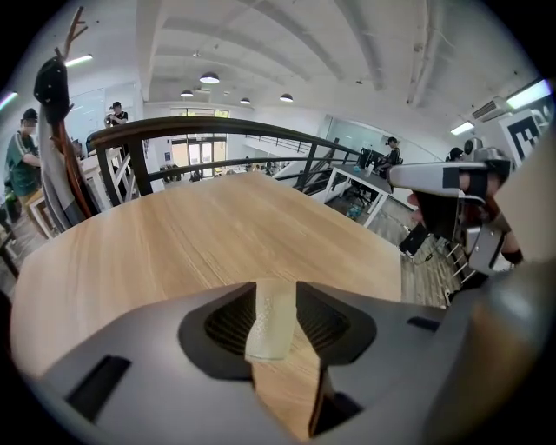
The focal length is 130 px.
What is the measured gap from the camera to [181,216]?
0.323 metres

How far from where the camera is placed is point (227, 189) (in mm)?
493

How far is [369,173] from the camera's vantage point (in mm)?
1495

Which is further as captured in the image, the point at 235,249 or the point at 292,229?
the point at 292,229

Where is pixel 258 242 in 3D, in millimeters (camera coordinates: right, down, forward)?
(-46, 56, 314)

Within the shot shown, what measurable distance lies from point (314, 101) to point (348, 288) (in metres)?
6.422

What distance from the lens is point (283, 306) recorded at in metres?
0.204

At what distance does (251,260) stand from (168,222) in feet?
0.829

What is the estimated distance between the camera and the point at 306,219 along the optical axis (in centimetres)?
43.5

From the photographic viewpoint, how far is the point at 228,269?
240mm

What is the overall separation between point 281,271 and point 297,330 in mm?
116

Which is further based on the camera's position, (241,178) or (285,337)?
(241,178)

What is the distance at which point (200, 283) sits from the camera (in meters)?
0.203

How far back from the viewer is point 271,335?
0.162m

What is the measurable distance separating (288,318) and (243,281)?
0.341ft

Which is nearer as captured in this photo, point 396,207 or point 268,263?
point 268,263

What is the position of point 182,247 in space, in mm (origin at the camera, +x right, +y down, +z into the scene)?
(-209, 61, 252)

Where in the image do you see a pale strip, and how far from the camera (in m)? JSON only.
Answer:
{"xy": [270, 321], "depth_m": 0.180}
